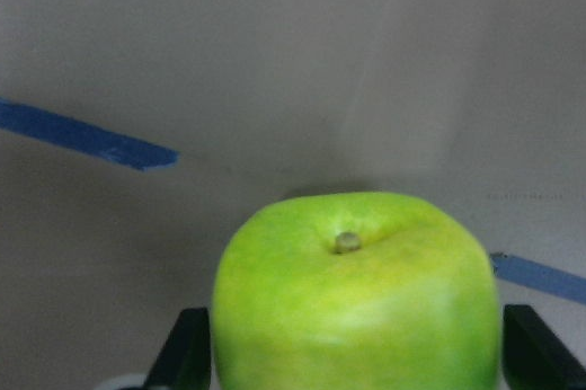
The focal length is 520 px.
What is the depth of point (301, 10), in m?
0.177
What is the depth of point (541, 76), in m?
0.189
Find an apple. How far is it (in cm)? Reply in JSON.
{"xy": [355, 302], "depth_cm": 12.6}
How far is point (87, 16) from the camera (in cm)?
17.0
